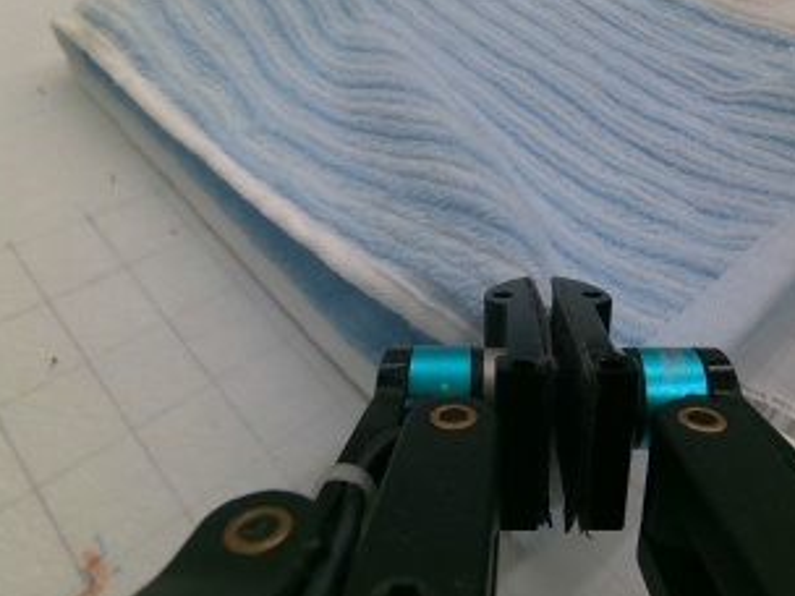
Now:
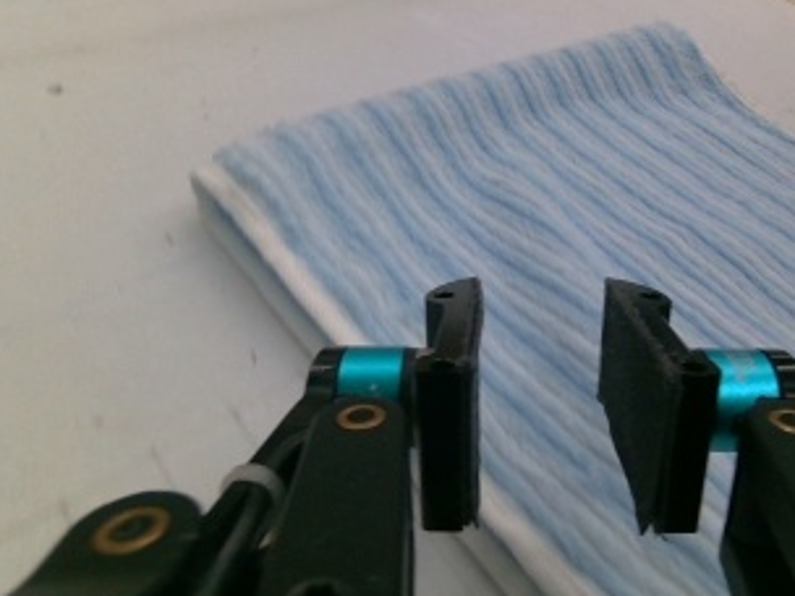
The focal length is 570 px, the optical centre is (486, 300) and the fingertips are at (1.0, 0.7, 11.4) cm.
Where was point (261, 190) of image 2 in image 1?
[109, 25]
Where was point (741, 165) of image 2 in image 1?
[603, 28]
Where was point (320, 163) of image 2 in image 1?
[174, 6]
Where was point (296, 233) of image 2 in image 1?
[148, 61]
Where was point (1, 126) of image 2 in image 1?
out of view
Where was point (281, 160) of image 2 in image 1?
[131, 2]
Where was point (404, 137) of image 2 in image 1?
out of view
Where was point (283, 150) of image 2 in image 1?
out of view
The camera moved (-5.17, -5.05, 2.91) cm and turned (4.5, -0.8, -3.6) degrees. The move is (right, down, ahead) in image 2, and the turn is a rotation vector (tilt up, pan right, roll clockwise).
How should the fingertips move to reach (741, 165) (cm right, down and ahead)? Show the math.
Same point in image 1: (603, 28)
Lens distortion: small
Corrected for the turn = (603, 28) rotated by (-4.5, 0.8, 3.6) degrees = (622, 88)
Parallax in x = 622 - 741 = -119 px
Pixels from centre = 622 - 486 = 136 px
Depth = (focal length · move right - pixels from centre · move ahead) / parallax = (570 · (-5.17) - 136 · 2.91) / (-119) = (-2946.9 - 395.76) / (-119) = -3342.66 / (-119) = 28.1 cm
Right of the camera = (x - centre x) · depth / focal length = (741 - 486) · 28.1 / 570 = 12.6 cm
Down from the camera = (y - centre y) · depth / focal length = (165 - 300) · 28.1 / 570 = -6.7 cm
From the fingertips = (right, down, depth) - fingertips = (12.6, -6.7, 28.1) - (1.0, 0.7, 11.4) = (11.6, -7.4, 16.7) cm
If I closed now, would that point be between the fingertips? no
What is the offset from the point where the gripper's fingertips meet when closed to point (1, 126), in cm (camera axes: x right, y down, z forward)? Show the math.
Same point in image 1: out of view, so can't triangulate
Estimated depth ≈ 20.3 cm
Right of the camera ≈ -17.5 cm
Down from the camera ≈ -6.3 cm
From the fingertips = (right, down, depth) - fingertips = (-17.5, -6.3, 20.3) - (1.0, 0.7, 11.4) = (-18.5, -7.0, 8.9) cm
If I closed now, would that point be between the fingertips? no
